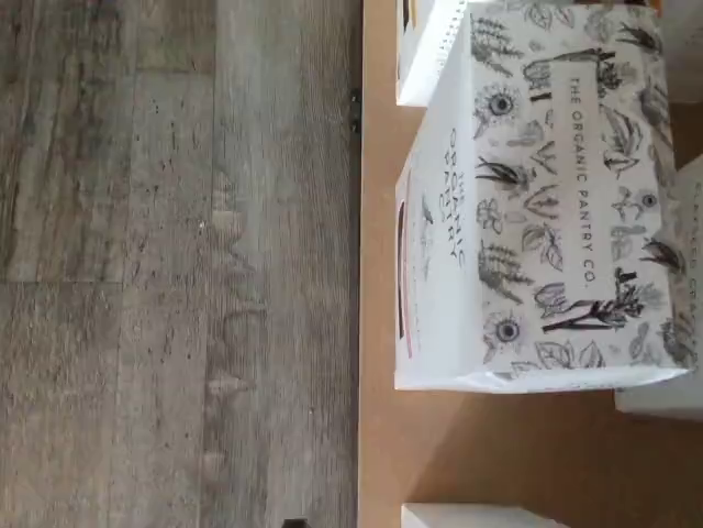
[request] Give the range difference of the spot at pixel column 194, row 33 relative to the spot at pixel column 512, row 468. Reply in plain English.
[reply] The depth of the spot at pixel column 194, row 33 exceeds that of the spot at pixel column 512, row 468 by 0.14 meters.
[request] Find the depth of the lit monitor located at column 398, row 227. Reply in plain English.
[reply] I can't spot any lit monitor.
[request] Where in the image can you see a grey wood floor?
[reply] column 165, row 275
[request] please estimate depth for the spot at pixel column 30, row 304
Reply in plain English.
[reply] Along the camera's viewing axis, the spot at pixel column 30, row 304 is 0.43 meters out.
